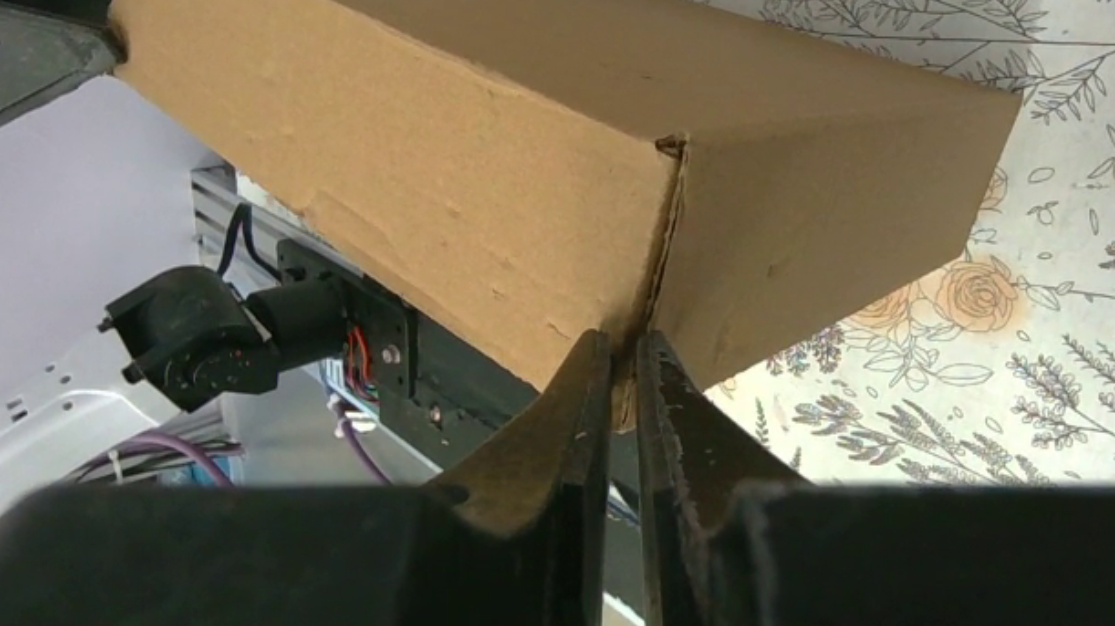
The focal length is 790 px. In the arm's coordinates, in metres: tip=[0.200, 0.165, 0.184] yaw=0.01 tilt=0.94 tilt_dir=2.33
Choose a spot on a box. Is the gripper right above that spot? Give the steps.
Box: pixel (575, 152)
Where the gripper would land: (833, 260)
Error right in the image ≈ -0.010 m
Error up in the image ≈ 0.035 m
Image right, in the arm's axes = (cos(yaw), sin(yaw)) = (cos(0.01), sin(0.01)) = (1.000, 0.010)
Image up, in the arm's axes = (-sin(yaw), cos(yaw)) = (-0.010, 1.000)
Move = error right × image right + error up × image up = -0.010 × (1.000, 0.010) + 0.035 × (-0.010, 1.000) = (-0.010, 0.035) m
Goal = tip + move = (0.200, 0.165) + (-0.010, 0.035) = (0.190, 0.200) m
Length of the move = √((-0.010)² + 0.035²) = 0.036 m
Lined up (within 0.02 m)? 0.036 ≥ 0.02, so no
